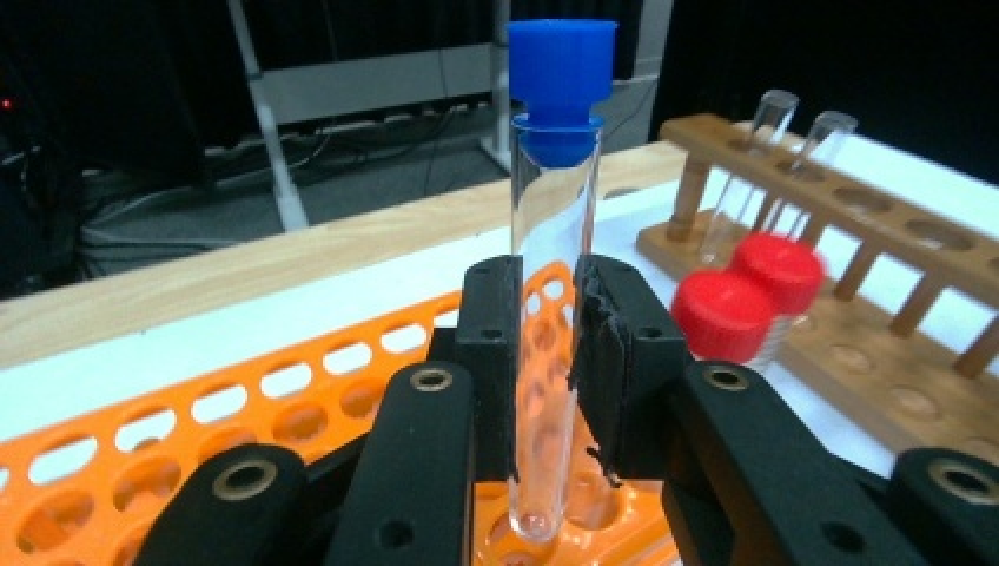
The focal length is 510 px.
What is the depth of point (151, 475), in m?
0.16
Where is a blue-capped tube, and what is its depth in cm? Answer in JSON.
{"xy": [559, 48], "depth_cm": 5.9}
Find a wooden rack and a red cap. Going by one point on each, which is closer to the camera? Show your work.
Wooden rack: at (913, 390), depth ≈ 22.5 cm
Red cap: at (778, 262), depth ≈ 11.9 cm
Depths: 11.9 < 22.5
Closer: red cap
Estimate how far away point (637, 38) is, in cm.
246.5
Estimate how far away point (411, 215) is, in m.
0.41
